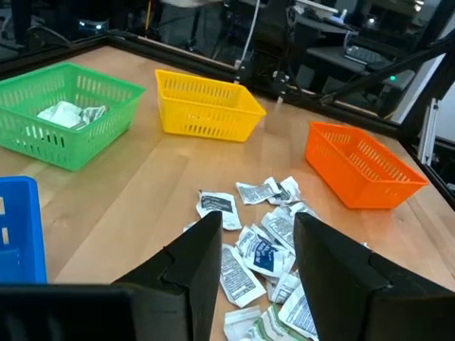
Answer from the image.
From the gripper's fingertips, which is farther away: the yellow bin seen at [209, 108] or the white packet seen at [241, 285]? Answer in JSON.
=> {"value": "yellow bin"}
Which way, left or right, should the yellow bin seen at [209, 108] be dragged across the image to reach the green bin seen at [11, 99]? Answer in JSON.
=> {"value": "left"}
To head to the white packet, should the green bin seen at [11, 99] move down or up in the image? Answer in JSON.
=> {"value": "down"}
